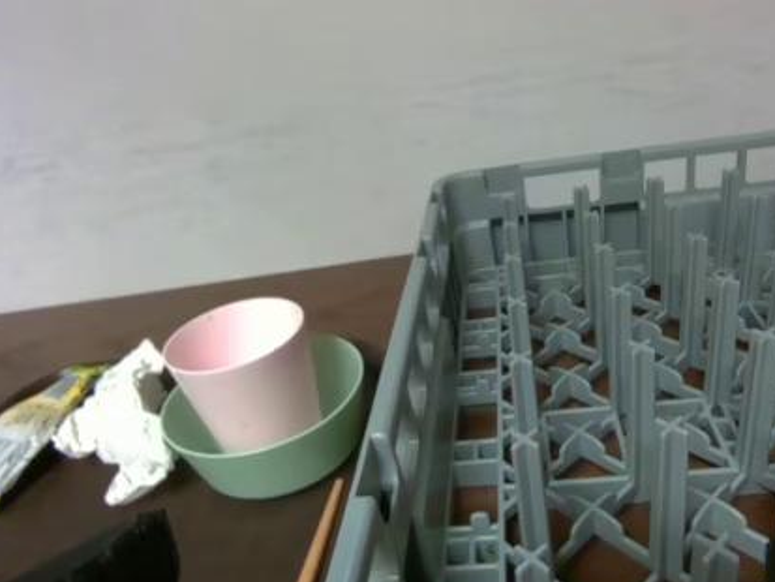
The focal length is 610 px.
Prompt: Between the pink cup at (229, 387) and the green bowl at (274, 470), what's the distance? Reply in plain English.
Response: Straight-line distance, the pink cup at (229, 387) to the green bowl at (274, 470): 5.0 centimetres.

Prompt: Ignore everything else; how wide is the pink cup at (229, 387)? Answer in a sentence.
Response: The pink cup at (229, 387) is roughly 6.4 centimetres across.

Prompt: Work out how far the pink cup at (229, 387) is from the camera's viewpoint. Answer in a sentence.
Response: From the lens, the pink cup at (229, 387) is about 30.2 centimetres away.

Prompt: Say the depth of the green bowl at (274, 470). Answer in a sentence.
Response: The estimated depth of the green bowl at (274, 470) from the camera is 31.8 centimetres.

